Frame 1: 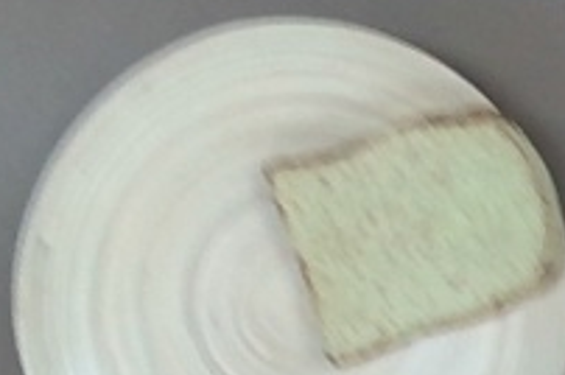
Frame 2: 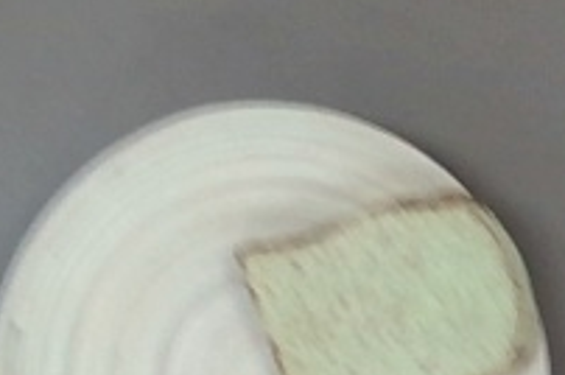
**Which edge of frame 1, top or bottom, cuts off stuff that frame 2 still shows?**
Top.

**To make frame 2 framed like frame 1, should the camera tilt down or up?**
Down.

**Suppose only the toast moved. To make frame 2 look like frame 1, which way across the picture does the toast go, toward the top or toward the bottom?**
Toward the top.

